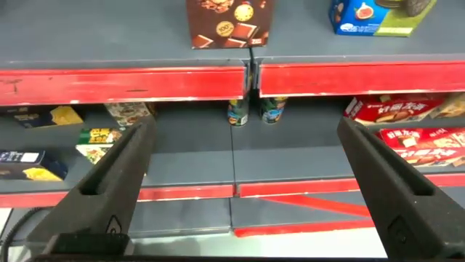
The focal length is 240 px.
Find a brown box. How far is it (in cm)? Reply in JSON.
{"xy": [229, 22], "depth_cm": 27.3}
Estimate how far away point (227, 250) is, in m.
0.926
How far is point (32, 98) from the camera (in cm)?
29.5
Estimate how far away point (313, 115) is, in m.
0.675
